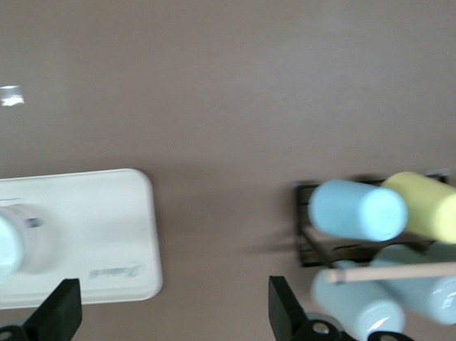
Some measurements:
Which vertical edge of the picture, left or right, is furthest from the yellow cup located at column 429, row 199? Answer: Left.
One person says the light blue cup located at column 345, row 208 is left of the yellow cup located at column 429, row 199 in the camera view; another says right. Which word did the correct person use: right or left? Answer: Left.
